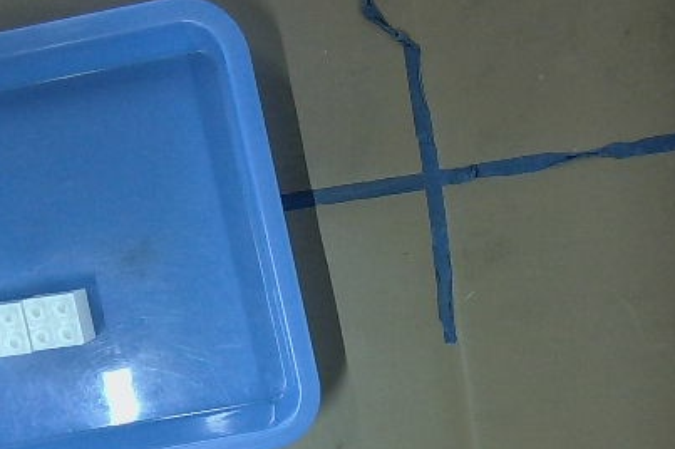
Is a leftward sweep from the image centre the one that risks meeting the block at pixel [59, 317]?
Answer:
yes
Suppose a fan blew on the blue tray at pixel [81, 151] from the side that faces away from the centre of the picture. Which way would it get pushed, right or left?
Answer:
right
